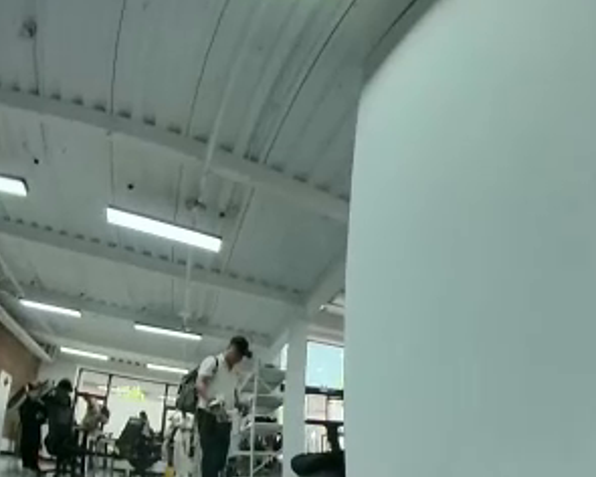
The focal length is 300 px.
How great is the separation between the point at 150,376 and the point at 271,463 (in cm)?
281.1

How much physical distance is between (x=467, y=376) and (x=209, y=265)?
4621mm

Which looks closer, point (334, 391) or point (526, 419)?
point (526, 419)

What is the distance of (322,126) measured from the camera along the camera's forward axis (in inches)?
114.09

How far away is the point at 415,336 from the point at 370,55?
2389mm

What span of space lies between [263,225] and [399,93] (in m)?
2.848

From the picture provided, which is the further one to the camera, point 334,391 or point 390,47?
point 334,391

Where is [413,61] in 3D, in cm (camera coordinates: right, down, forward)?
(45.7, -85.0, 134.9)

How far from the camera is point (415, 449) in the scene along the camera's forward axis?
0.463m

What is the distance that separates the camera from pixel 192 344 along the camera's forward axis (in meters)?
5.812

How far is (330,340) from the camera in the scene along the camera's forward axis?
458.9 cm

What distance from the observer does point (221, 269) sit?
4783 mm

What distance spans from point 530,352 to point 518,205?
0.270 metres

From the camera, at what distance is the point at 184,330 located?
5.568m

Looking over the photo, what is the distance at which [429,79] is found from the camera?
106.3cm

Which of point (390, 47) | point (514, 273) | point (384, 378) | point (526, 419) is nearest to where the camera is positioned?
point (526, 419)

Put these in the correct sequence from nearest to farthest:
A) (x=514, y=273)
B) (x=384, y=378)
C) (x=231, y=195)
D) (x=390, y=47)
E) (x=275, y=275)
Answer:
(x=514, y=273) < (x=384, y=378) < (x=390, y=47) < (x=231, y=195) < (x=275, y=275)

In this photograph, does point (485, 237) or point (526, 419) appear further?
point (485, 237)

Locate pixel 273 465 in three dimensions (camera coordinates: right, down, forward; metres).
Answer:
(-0.656, 3.454, 4.162)

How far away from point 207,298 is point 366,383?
491.2cm

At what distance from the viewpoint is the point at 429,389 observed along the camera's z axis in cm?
49.0

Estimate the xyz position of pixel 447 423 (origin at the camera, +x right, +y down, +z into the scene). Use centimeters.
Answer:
(23.9, 31.5, 41.3)

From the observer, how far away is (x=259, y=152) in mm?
3213
